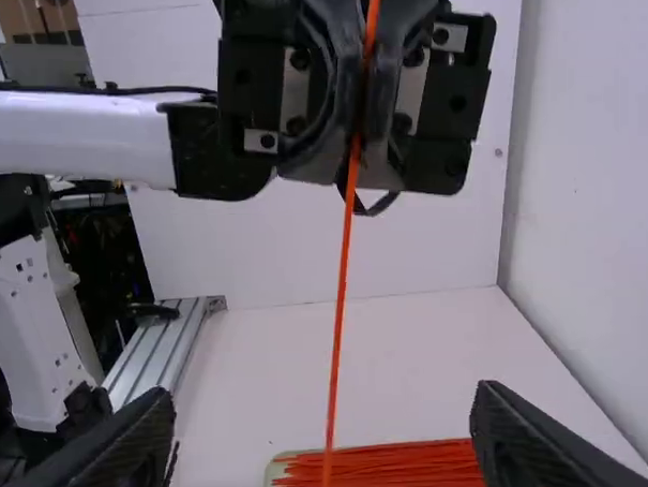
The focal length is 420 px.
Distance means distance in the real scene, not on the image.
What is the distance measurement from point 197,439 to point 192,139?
1.733 feet

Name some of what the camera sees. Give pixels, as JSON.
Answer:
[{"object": "strap", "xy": [342, 301]}]

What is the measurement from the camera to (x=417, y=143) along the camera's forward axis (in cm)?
16.6

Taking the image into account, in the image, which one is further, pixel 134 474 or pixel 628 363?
pixel 628 363

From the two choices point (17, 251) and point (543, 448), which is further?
point (17, 251)

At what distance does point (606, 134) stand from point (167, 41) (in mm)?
711

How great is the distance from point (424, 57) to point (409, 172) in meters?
0.042

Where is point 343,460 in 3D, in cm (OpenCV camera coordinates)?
(2.6, 29.5, 56.2)

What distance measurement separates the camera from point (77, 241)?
5.876 ft

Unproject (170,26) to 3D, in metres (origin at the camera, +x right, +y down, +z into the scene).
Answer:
(-0.260, -0.368, 0.714)

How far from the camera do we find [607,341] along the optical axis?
62.4cm

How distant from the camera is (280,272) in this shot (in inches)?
36.07

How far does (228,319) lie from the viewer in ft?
2.990

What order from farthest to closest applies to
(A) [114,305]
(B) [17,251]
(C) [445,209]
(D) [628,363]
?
(A) [114,305] > (C) [445,209] > (D) [628,363] > (B) [17,251]

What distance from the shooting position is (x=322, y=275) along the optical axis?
0.921 meters

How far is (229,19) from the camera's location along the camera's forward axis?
149 mm

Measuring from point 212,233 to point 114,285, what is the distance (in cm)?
124.5

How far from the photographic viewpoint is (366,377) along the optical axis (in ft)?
2.344
